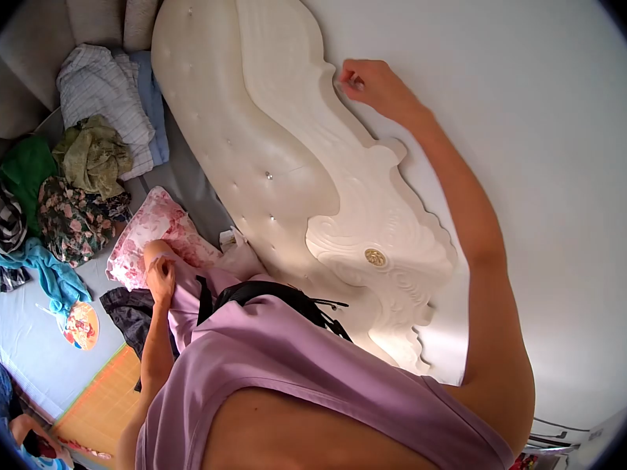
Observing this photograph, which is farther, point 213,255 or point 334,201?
point 213,255

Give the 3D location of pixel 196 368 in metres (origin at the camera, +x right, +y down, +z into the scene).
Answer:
(-0.121, 0.140, 0.201)

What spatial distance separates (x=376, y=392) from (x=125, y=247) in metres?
0.79

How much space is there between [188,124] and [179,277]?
0.47m

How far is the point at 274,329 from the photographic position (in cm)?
28.3

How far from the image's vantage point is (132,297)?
2.178 ft

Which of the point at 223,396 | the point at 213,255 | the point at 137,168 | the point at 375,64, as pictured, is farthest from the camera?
the point at 213,255

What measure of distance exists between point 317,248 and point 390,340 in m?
0.46

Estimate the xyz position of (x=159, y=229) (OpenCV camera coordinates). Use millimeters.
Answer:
(-485, -14, 648)

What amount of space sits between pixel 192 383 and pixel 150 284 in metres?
0.42

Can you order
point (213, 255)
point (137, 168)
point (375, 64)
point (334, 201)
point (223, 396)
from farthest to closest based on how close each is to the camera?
point (213, 255) → point (137, 168) → point (334, 201) → point (375, 64) → point (223, 396)

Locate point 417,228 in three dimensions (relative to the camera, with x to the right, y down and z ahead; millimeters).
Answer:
(201, -13, 437)

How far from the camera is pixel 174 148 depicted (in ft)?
2.29

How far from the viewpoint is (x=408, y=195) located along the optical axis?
0.42 metres

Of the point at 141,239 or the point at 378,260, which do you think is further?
the point at 141,239

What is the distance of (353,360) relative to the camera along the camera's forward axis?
0.21 meters

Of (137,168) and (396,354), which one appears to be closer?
(137,168)

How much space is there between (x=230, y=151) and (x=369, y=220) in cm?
38.8

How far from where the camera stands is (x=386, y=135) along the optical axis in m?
0.41

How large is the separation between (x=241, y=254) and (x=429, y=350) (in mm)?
813

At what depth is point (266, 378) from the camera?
0.691ft

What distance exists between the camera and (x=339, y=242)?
24.08 inches

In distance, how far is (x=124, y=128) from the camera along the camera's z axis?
1.620ft
